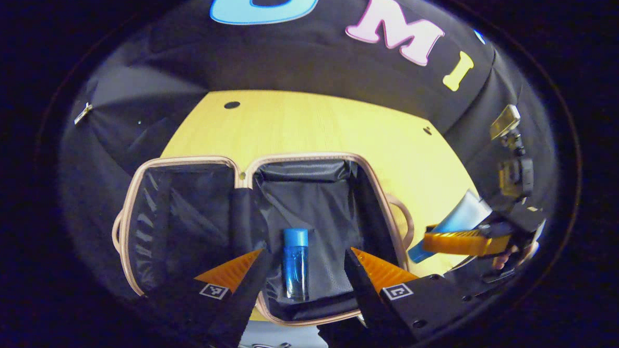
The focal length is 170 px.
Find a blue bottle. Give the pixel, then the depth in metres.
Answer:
[295, 265], 0.205 metres

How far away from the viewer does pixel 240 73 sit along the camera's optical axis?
422 mm

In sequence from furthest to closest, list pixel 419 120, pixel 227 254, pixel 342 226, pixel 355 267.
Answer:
pixel 419 120
pixel 342 226
pixel 227 254
pixel 355 267

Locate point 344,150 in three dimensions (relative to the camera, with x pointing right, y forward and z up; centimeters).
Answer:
(8.5, 40.2, 6.7)

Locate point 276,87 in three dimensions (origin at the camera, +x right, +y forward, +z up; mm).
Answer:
(-116, 509, 343)

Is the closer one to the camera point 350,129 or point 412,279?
point 412,279

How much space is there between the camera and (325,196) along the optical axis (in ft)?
0.98

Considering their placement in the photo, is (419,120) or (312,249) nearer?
(312,249)

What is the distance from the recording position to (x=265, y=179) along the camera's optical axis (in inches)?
11.32

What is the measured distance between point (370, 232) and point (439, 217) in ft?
0.82

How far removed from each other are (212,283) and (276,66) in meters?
0.58

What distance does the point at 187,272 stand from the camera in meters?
0.16

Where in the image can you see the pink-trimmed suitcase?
(242, 219)

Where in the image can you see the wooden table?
(313,128)

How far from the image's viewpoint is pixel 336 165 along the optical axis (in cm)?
30.8

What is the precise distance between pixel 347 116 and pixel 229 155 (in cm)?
37.5

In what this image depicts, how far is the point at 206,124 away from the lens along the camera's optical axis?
0.38 m

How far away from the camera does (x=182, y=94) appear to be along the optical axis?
0.42 meters

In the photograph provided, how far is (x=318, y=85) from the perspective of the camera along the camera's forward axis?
51.4 cm

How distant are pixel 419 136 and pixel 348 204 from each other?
50.0 cm
